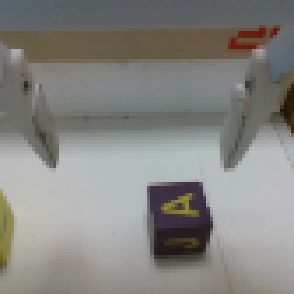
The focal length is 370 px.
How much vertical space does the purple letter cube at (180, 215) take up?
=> 1.4 inches
